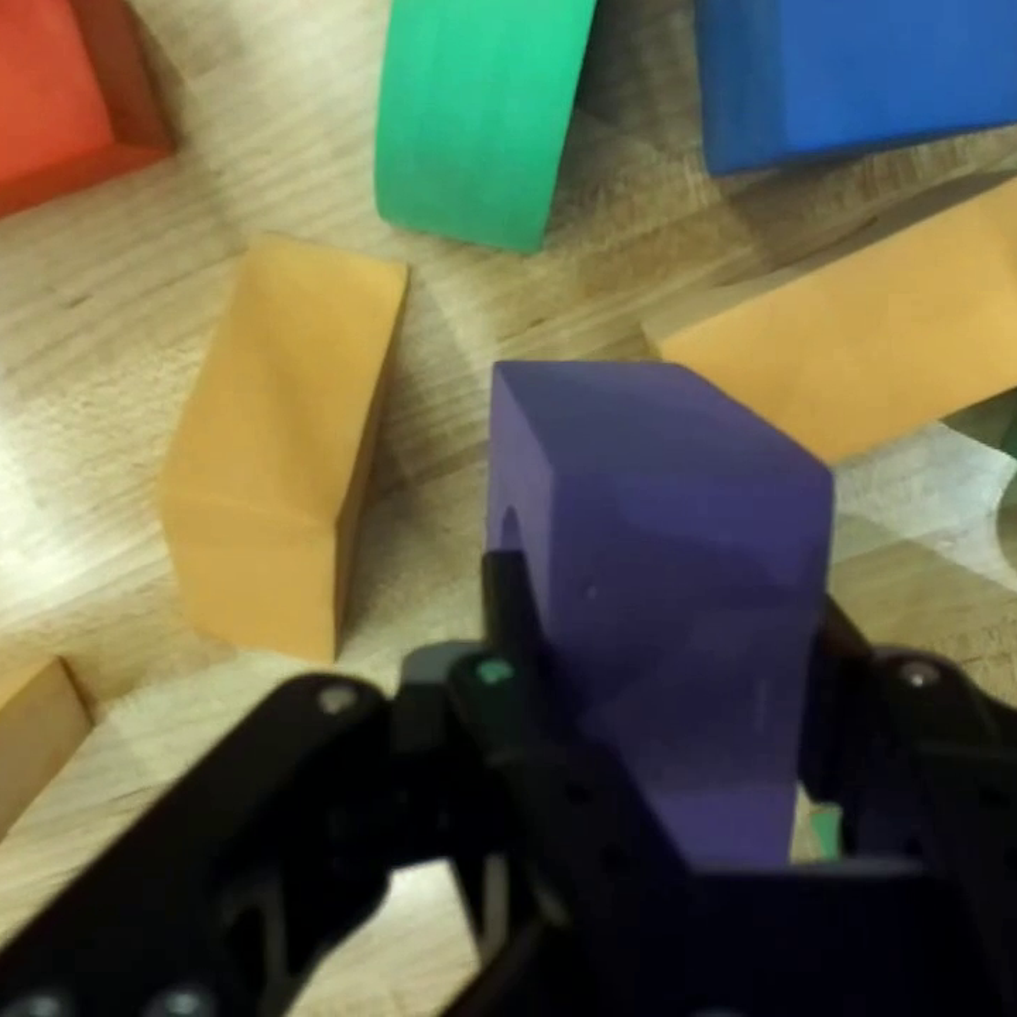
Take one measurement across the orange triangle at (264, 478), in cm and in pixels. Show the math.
Physical span ≈ 10.1 cm
Opposite edges: (232, 646), (309, 243)
Span in pixels = sqrt((309 - 232)^2 + (646 - 243)^2) = 410 px
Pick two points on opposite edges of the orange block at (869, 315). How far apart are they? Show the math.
Physical span ≈ 4.0 cm
Opposite edges: (839, 245), (918, 428)
Span in pixels = sqrt((918 - 839)^2 + (428 - 245)^2) = 199 px
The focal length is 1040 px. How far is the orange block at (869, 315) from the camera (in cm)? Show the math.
Distance from the camera = focal length * physical span / span in pixels = 1040 * 4.0 / 199 = 20.9 cm
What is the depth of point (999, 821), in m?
0.092
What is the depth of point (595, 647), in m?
0.140
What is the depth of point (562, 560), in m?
0.137
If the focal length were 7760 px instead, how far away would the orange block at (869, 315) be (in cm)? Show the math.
Distance from the camera = focal length * physical span / span in pixels = 7760 * 4.0 / 199 = 156.0 cm
